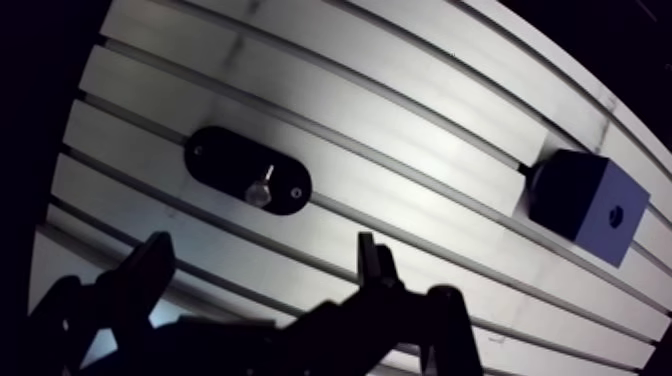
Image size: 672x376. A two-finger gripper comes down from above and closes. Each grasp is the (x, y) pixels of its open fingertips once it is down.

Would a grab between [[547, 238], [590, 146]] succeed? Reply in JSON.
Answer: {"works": true}

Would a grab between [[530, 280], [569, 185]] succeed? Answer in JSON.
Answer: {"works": false, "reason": "finger_hits_object"}

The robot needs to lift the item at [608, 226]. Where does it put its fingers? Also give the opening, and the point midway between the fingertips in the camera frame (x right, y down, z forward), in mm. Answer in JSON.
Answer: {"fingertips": [[561, 246], [596, 152]], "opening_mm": 90, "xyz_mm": [216, 1, 283]}

